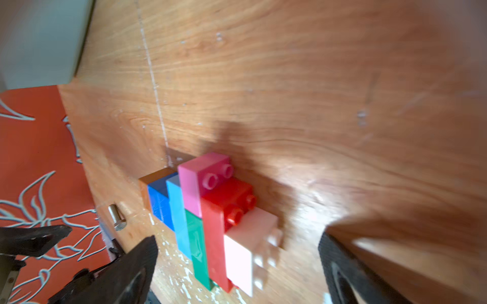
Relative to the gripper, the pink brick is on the left.
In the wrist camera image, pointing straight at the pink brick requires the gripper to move up.
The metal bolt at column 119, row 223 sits 380 millimeters from the gripper's fingertips.
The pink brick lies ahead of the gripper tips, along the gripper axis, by 27 millimeters.
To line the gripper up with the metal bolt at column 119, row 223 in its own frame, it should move 255 millimeters to the left and 207 millimeters down.
